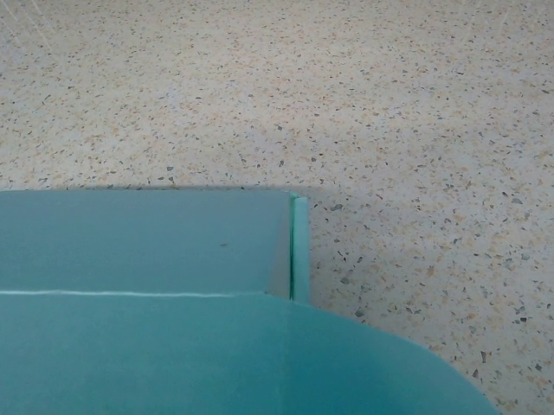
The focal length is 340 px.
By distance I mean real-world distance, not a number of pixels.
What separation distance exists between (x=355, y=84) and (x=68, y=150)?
0.693 feet

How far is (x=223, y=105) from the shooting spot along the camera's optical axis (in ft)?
0.817

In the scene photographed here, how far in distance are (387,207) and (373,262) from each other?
0.036m

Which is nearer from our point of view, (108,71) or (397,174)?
(397,174)

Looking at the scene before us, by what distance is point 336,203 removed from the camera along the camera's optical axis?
0.645 ft

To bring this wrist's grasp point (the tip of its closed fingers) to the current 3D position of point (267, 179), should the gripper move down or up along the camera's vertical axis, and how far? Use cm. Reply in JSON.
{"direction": "up", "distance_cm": 5.4}

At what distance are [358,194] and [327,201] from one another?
0.062 ft

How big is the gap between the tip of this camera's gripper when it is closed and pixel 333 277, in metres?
0.083

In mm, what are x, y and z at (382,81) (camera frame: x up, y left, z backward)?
(98, -78, -255)

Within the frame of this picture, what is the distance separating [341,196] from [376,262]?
0.147 feet

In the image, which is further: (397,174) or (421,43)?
(421,43)

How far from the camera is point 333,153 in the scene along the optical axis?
8.57 inches

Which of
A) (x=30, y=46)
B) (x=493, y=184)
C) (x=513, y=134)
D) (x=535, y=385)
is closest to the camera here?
(x=535, y=385)

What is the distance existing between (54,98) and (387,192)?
263 mm

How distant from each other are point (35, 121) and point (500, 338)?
32.6 centimetres

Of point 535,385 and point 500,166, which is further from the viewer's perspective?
point 500,166

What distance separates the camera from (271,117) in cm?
24.0

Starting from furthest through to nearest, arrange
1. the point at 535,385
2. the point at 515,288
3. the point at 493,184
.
the point at 493,184 → the point at 515,288 → the point at 535,385

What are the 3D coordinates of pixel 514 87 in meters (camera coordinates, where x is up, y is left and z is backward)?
(0.089, -0.171, -0.243)

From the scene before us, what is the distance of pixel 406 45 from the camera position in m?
0.279

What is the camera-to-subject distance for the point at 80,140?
238 millimetres

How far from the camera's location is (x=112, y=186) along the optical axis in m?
0.213

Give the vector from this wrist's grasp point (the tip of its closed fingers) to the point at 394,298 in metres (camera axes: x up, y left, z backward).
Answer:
(-0.008, -0.055, -0.071)

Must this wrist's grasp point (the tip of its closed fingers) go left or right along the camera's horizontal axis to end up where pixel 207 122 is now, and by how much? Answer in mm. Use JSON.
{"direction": "left", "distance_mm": 52}

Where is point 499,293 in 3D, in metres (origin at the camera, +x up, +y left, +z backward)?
(-0.040, -0.107, -0.162)

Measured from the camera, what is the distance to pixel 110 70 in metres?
0.283

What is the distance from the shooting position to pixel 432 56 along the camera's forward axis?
26.9 centimetres
